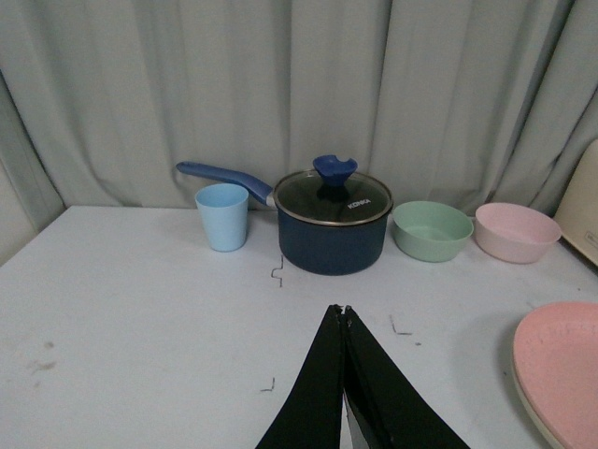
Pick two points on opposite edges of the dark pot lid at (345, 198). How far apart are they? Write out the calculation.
True size ≈ 16.6 cm
Edge pixels: (273, 194), (392, 202)
Apparent size = sqrt((392 - 273)^2 + (202 - 194)^2) = 119 px
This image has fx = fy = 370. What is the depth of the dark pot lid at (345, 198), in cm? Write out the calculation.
Distance from the camera = focal length * true size / apparent size = 370 * 16.6 / 119 = 51.6 cm
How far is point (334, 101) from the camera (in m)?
0.536
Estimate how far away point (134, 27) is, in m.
0.479
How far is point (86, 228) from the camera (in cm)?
61.8
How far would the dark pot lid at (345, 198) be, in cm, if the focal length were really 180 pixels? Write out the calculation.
Distance from the camera = focal length * true size / apparent size = 180 * 16.6 / 119 = 25.1 cm
